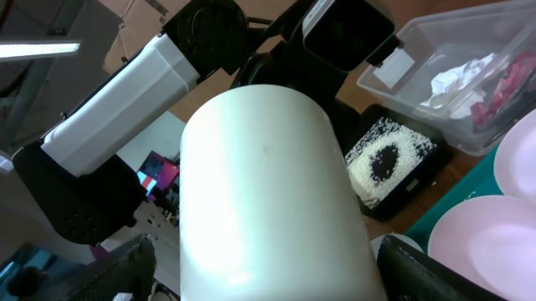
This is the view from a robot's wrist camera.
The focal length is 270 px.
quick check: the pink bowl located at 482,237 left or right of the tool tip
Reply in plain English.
Relative to the end effector, the pink bowl located at 482,237 falls on the right.
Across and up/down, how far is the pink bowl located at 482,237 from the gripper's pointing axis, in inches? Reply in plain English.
The sideways and vertical offset from the gripper's axis to the pink bowl located at 482,237 is 10.0 inches to the right and 6.1 inches down.
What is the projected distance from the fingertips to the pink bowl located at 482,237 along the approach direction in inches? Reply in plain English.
Along the gripper's pointing direction, the pink bowl located at 482,237 lies ahead of the fingertips by 6.9 inches.
